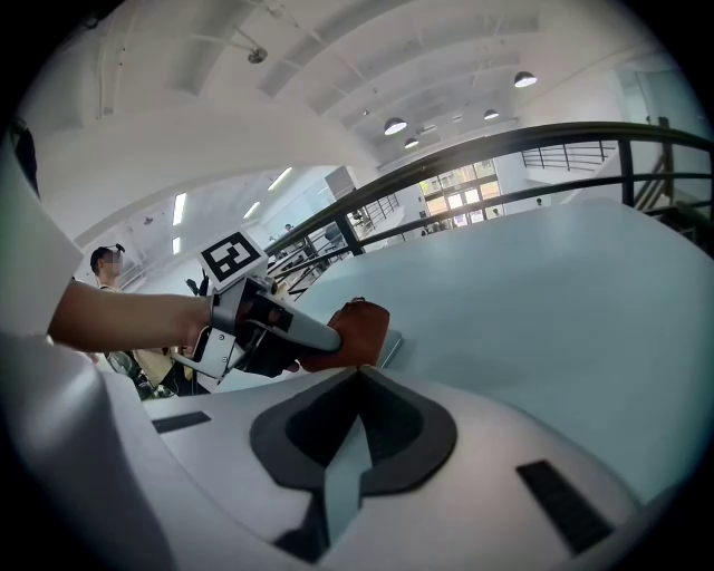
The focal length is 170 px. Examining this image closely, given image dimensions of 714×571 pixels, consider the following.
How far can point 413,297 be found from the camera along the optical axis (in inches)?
12.52

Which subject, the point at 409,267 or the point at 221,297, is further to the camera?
the point at 409,267

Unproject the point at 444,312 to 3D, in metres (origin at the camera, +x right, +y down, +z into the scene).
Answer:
(0.133, 0.044, 0.245)

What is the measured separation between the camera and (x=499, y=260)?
279 millimetres

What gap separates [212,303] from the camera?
13.1 centimetres

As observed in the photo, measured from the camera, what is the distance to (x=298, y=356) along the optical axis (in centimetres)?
17.7

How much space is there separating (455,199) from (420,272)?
7111 mm

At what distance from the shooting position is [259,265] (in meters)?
0.17

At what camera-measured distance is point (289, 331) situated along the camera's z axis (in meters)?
0.16

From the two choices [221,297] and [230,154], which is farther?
[230,154]

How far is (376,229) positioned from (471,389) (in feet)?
16.02

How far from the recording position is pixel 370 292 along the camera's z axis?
0.41 metres

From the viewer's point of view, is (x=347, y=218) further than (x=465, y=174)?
No

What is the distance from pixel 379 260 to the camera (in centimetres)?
58.3

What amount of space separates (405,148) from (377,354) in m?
6.82

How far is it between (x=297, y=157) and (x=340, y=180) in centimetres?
248.0

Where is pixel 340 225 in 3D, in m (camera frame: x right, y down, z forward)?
(-0.093, -0.301, 0.834)

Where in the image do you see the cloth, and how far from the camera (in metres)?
(360, 329), 0.197 metres
